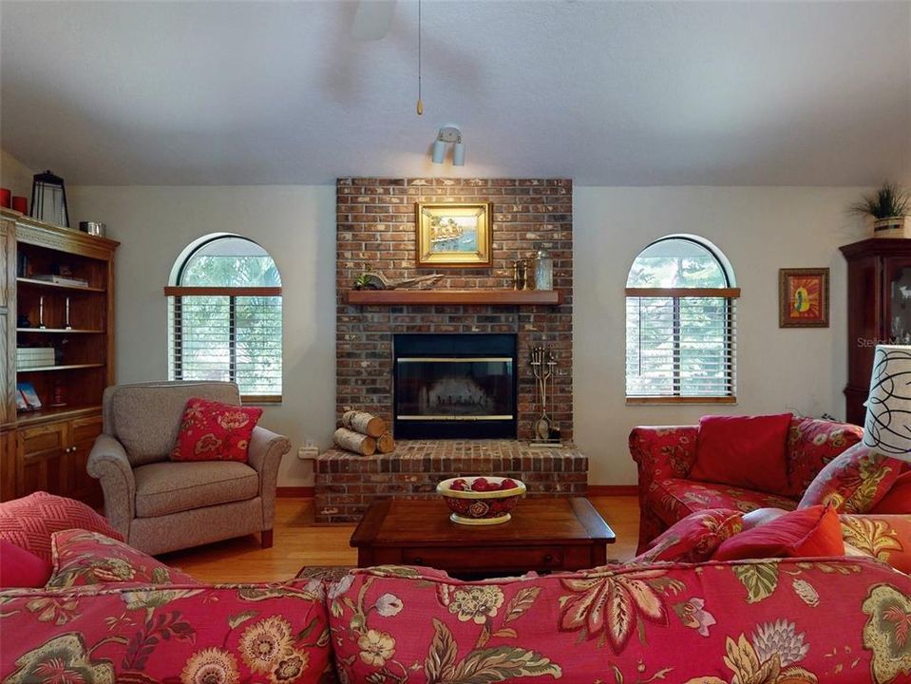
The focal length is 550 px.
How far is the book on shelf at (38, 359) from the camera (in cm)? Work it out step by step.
Edges: (15, 359), (55, 358)
Real size ≈ 27.0 cm
Size in the image = √((55 - 15)² + (359 - 358)²) = 40 px
Depth = focal length · real size / size in the image = 550 · 27.0 / 40 = 371.2 cm
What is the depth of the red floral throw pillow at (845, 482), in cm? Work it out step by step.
Edges: (798, 507), (905, 463)
Real size ≈ 42.4 cm
Size in the image = √((905 - 798)² + (507 - 463)²) = 116 px
Depth = focal length · real size / size in the image = 550 · 42.4 / 116 = 201.0 cm
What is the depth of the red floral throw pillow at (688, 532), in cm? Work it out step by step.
Edges: (633, 559), (743, 514)
Real size ≈ 25.3 cm
Size in the image = √((743 - 633)² + (559 - 514)²) = 119 px
Depth = focal length · real size / size in the image = 550 · 25.3 / 119 = 116.9 cm
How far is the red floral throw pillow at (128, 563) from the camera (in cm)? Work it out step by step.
Edges: (46, 584), (198, 583)
Real size ≈ 28.4 cm
Size in the image = √((198 - 46)² + (584 - 583)²) = 152 px
Depth = focal length · real size / size in the image = 550 · 28.4 / 152 = 102.8 cm
